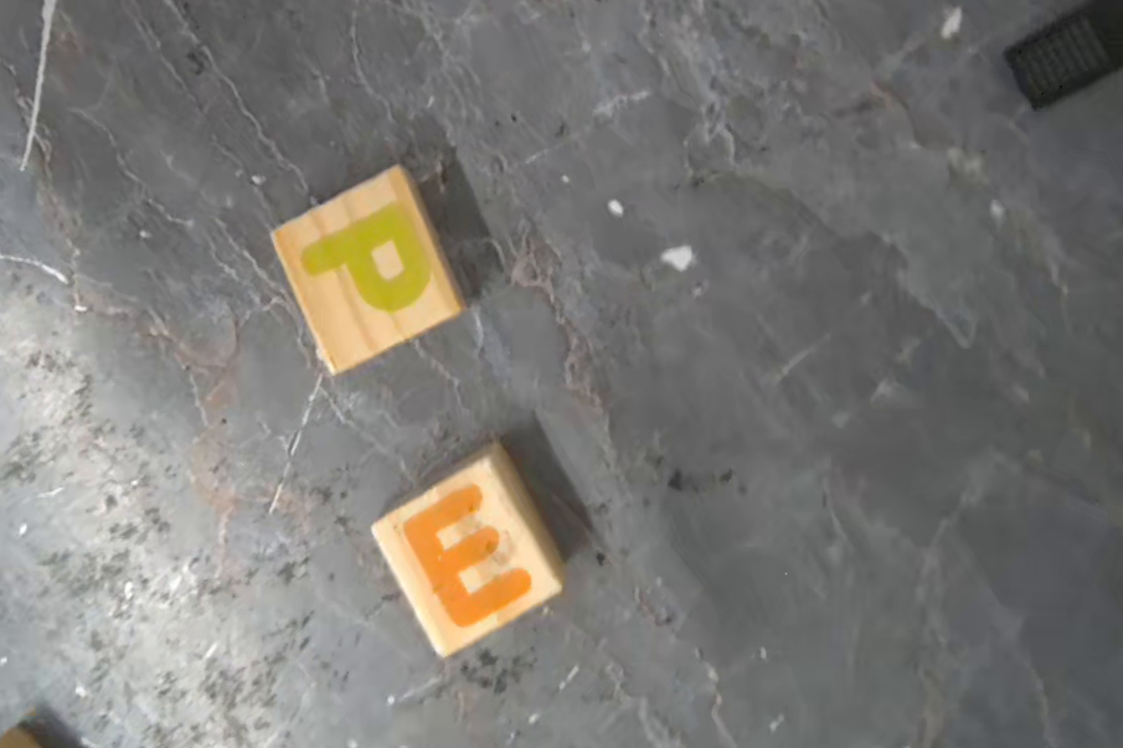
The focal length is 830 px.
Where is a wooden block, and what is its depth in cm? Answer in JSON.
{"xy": [357, 248], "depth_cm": 16.4}
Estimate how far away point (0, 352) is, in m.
0.185
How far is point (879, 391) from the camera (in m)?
0.173
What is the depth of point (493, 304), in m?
0.177
